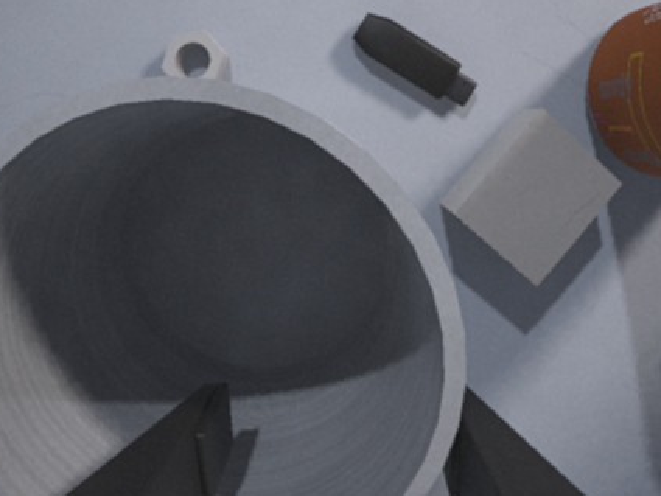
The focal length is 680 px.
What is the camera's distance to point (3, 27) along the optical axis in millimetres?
189

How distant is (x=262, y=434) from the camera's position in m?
0.157

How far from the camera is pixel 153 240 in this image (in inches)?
7.72

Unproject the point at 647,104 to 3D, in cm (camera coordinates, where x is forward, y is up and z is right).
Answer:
(14.8, 3.4, 7.6)

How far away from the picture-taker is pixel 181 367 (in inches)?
7.27

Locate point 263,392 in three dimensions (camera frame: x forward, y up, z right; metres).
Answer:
(0.183, -0.040, -0.018)

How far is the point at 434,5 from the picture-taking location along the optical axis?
0.613 feet

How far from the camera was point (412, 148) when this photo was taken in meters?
0.195

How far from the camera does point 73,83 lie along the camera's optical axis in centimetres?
19.2

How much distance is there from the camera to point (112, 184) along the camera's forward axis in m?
0.159
